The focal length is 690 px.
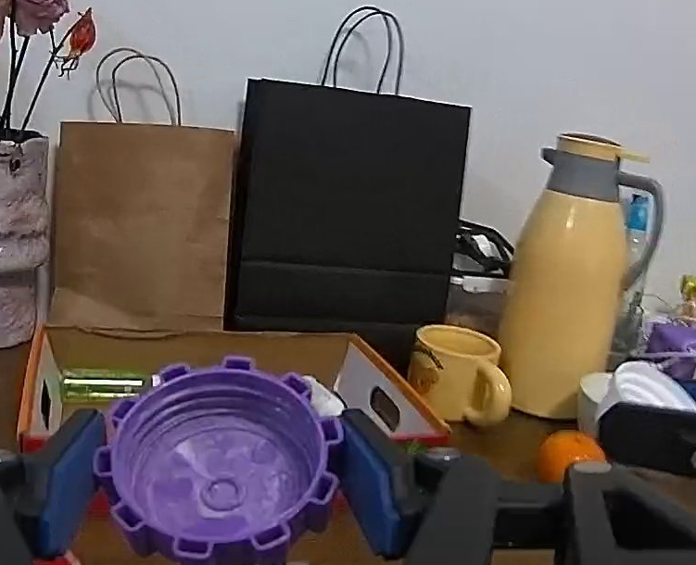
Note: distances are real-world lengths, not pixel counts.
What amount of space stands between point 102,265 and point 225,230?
5.87 inches

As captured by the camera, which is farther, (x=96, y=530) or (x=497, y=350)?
(x=497, y=350)

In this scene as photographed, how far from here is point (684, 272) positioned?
109.1cm

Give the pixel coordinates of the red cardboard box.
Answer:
(43, 389)

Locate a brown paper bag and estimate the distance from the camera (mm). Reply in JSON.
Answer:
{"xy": [145, 222], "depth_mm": 757}

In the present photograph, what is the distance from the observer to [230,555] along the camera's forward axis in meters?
0.125

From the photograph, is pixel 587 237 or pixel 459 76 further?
pixel 459 76

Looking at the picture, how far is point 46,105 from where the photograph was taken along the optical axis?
74.9 cm

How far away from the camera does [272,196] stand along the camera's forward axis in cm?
75.0

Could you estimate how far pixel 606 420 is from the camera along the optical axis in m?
0.197

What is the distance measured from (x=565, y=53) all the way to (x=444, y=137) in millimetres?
293

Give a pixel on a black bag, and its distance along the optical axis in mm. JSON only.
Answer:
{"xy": [348, 204], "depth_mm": 773}

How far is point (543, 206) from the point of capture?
0.762 meters

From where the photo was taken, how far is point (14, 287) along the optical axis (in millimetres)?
704

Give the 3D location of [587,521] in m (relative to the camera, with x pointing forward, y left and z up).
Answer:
(0.087, -0.034, -0.032)

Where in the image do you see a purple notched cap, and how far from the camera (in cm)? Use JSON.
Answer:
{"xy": [219, 472], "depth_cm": 14.4}

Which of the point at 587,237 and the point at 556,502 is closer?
the point at 556,502

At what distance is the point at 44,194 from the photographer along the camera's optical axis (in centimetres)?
71.3

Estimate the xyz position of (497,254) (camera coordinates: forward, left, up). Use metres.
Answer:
(0.872, -0.192, 0.035)

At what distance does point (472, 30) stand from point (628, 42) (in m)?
0.273

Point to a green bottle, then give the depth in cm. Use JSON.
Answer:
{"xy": [103, 380], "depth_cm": 63.0}

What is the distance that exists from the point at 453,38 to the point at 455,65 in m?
0.036
